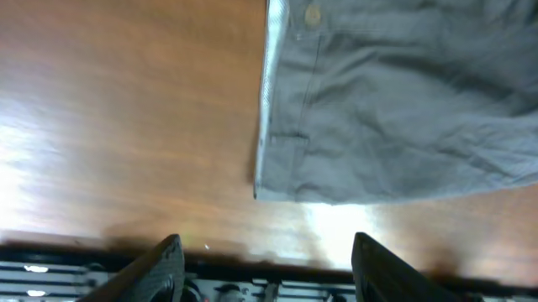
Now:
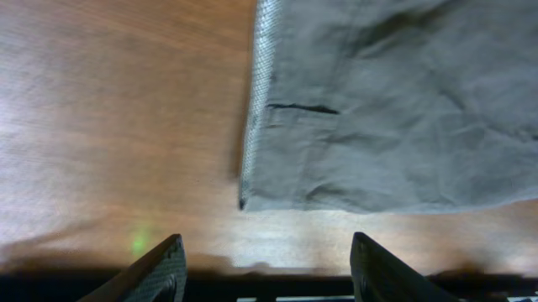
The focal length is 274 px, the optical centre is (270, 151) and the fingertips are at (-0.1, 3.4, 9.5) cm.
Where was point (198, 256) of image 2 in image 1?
[225, 242]
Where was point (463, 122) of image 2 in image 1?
[384, 141]
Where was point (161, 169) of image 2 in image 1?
[206, 174]
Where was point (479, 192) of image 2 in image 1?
[410, 188]
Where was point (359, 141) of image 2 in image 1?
[321, 153]
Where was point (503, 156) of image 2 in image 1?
[421, 163]
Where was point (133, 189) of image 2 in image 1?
[189, 188]
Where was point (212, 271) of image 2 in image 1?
[234, 257]
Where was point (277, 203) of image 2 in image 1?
[277, 194]
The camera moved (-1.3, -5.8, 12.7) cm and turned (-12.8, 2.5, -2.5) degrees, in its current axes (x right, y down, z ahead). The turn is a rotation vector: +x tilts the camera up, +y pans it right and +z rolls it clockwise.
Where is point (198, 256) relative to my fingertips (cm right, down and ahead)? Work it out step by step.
Same point in image 1: (225, 242)
Lens distortion: small
Corrected for the turn = (225, 242) rotated by (12.8, -2.5, 2.5) degrees = (212, 176)
Disparity in y = 176 - 256 = -80 px
Pixels from centre = 176 - 151 = 25 px
Depth = (focal length * move down - pixels from centre * move ahead) / disparity = (274 * (-5.8) - 25 * 12.7) / (-80) = (-1589.2 - 317.5) / (-80) = -1906.7 / (-80) = 23.8 cm
Right of the camera = (x - centre x) * depth / focal length = (198 - 270) * 23.8 / 274 = -6.3 cm
Down from the camera = (y - centre y) * depth / focal length = (256 - 151) * 23.8 / 274 = 9.1 cm
From the fingertips = (right, down, depth) - fingertips = (-6.3, 9.1, 23.8) - (-0.1, 3.4, 9.5) = (-6.2, 5.7, 14.3) cm
Between the fingers? no
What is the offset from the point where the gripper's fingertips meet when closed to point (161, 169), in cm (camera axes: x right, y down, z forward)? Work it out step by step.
Same point in image 1: (206, 174)
Lens distortion: small
Corrected for the turn = (206, 174) rotated by (12.8, -2.5, 2.5) degrees = (193, 109)
Disparity in y = 109 - 169 = -60 px
Pixels from centre = 109 - 151 = -42 px
Depth = (focal length * move down - pixels from centre * move ahead) / disparity = (274 * (-5.8) - (-42) * 12.7) / (-60) = (-1589.2 - (-533.4)) / (-60) = -1055.8 / (-60) = 17.6 cm
Right of the camera = (x - centre x) * depth / focal length = (161 - 270) * 17.6 / 274 = -7.0 cm
Down from the camera = (y - centre y) * depth / focal length = (169 - 151) * 17.6 / 274 = 1.2 cm
From the fingertips = (right, down, depth) - fingertips = (-7.0, 1.2, 17.6) - (-0.1, 3.4, 9.5) = (-6.9, -2.2, 8.1) cm
Between the fingers? no
